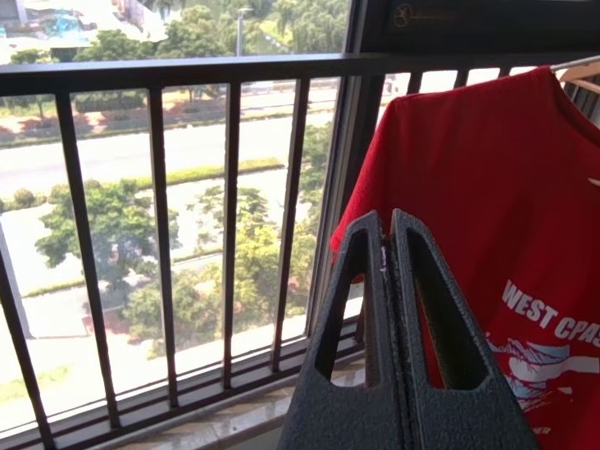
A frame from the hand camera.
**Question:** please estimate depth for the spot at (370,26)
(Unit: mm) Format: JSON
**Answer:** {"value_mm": 922}

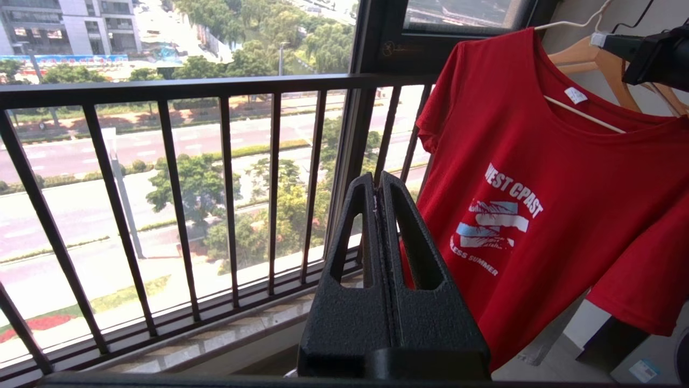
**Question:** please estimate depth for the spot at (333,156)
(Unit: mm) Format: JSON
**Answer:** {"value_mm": 1106}

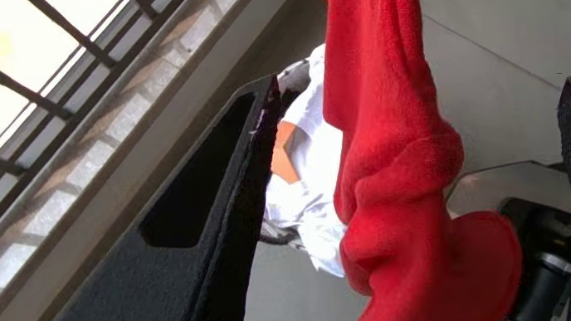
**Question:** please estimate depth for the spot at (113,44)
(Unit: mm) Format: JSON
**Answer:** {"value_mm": 1122}

